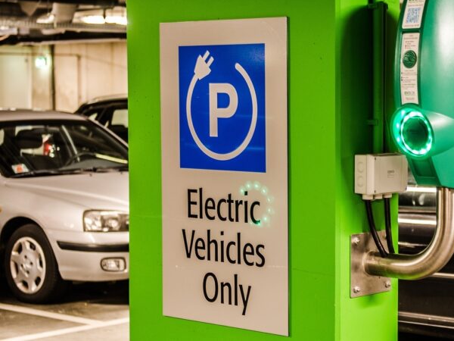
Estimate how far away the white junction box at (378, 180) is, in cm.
507.5
